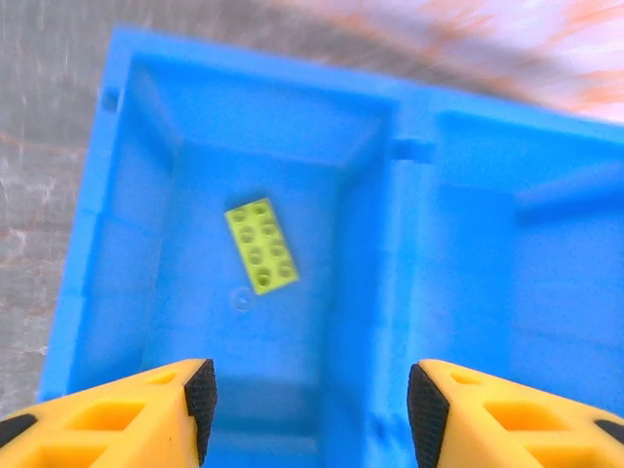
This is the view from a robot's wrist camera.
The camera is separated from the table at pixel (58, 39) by 28.3 centimetres.
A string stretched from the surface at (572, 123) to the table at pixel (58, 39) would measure 35.0 centimetres.
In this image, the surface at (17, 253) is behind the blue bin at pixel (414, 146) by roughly 6.6 centimetres.
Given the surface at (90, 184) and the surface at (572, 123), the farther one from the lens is the surface at (572, 123).
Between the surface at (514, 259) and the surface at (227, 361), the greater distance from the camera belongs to the surface at (514, 259).
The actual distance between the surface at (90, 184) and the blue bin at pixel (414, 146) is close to 15.7 centimetres.
